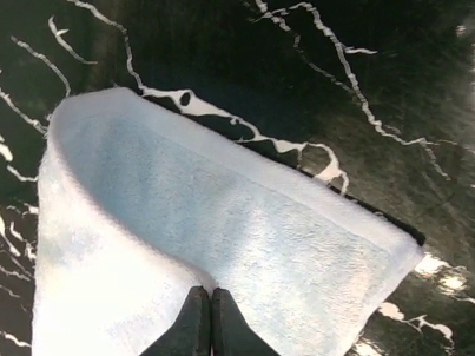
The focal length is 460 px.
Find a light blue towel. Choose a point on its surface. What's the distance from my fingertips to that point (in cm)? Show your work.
Where the fingertips would meet: at (211, 298), depth ≈ 14.9 cm
Light blue towel: at (158, 209), depth ≈ 23.8 cm
Forward = object depth - fingertip depth = 23.8 - 14.9 = 8.9 cm
Right of the fingertips ≈ -2.8 cm
Down from the fingertips ≈ -3.4 cm
Straight-line distance = sqrt(forward^2 + right^2 + down^2) = sqrt(8.9^2 + (-2.8)^2 + (-3.4)^2) = 9.9 cm
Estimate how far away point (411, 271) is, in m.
0.209
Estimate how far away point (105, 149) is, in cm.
22.2
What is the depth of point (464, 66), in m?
0.158
